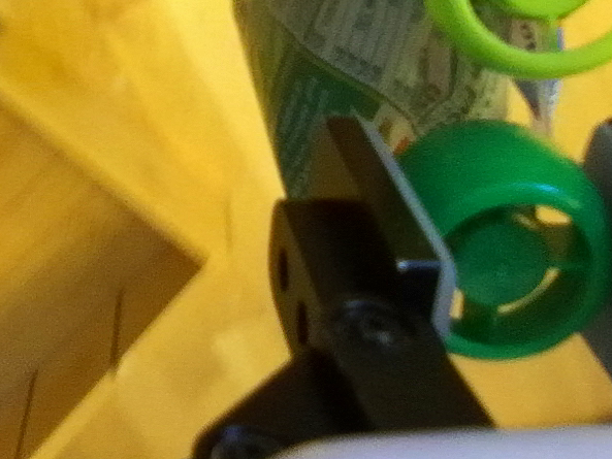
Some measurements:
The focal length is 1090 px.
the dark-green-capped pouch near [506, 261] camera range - 17 cm
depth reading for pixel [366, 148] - 15 cm
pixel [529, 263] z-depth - 17 cm
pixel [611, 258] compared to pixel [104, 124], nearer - pixel [611, 258]
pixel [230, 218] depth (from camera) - 48 cm
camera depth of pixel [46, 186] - 46 cm
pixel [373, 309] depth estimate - 13 cm
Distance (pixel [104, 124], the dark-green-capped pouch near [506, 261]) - 30 cm
